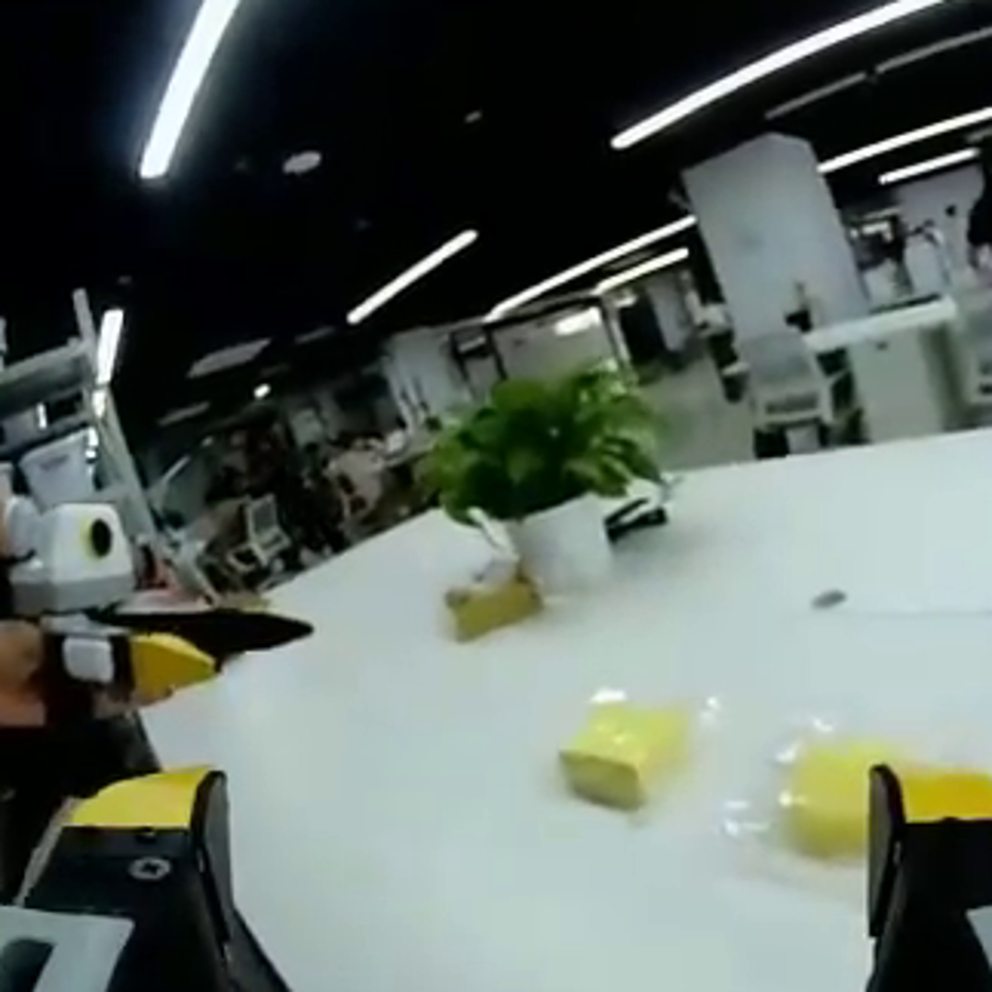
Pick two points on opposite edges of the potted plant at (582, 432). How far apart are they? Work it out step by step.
Actual size ≈ 28.7 cm
Opposite edges: (506, 525), (625, 381)
Size in pixels = √((625 - 506)² + (525 - 381)²) = 187 px
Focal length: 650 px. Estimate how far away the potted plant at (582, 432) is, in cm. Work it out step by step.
Distance = focal length × actual size / size in pixels = 650 × 28.7 / 187 = 99.8 cm
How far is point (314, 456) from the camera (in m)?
5.947
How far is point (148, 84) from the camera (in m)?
2.052
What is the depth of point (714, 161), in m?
5.402
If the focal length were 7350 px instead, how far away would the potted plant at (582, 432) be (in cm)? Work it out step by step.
Distance = focal length × actual size / size in pixels = 7350 × 28.7 / 187 = 1128.0 cm
